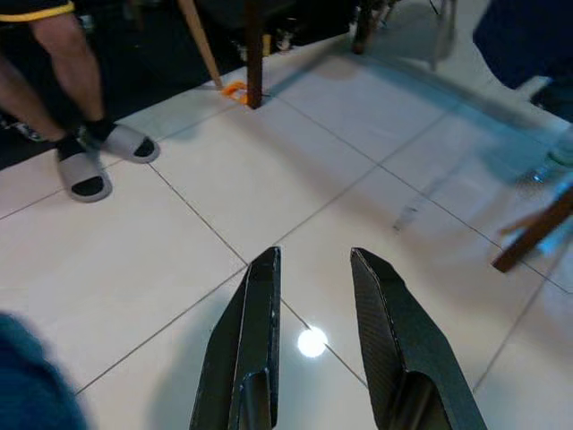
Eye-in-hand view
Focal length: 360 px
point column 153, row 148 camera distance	114.0 cm.
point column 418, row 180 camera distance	113.9 cm.
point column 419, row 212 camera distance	106.2 cm.
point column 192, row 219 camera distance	101.7 cm.
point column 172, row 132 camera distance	123.1 cm.
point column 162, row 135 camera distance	121.7 cm.
